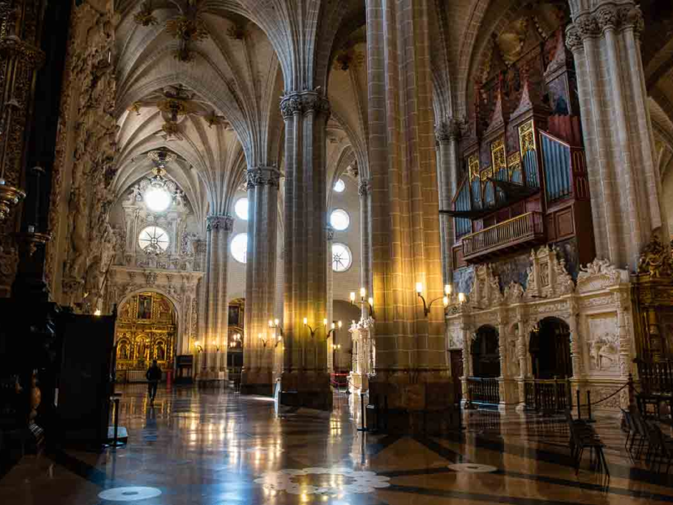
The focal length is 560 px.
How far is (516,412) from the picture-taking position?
15878mm

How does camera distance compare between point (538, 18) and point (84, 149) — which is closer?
point (84, 149)

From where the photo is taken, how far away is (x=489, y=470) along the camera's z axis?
671 cm

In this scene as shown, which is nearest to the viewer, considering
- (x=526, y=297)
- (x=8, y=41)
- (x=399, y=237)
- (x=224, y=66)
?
(x=8, y=41)

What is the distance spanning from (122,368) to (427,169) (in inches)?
1377

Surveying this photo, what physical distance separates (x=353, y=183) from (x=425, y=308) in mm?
34607

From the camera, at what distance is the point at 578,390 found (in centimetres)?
1500

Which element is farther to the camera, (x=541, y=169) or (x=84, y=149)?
(x=541, y=169)

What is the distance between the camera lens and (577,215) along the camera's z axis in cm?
1653

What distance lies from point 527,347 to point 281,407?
314 inches

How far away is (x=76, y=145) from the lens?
43.7 feet

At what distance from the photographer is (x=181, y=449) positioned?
331 inches

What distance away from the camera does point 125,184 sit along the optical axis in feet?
142

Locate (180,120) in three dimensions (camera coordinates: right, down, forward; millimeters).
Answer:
(-10069, -8494, 36027)

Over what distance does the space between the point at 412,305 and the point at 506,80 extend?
13.9 m

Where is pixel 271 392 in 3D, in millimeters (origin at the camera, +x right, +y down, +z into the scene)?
(-3027, 6477, 25902)

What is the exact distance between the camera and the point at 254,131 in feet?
96.9

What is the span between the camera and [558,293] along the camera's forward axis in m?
16.5

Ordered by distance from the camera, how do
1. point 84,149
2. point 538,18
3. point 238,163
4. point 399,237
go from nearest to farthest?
1. point 399,237
2. point 84,149
3. point 538,18
4. point 238,163

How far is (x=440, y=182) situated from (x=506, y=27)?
23.6 feet

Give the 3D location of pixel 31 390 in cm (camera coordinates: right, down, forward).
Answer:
(-436, 197, 797)

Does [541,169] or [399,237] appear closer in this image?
[399,237]

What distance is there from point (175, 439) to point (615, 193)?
40.2 feet
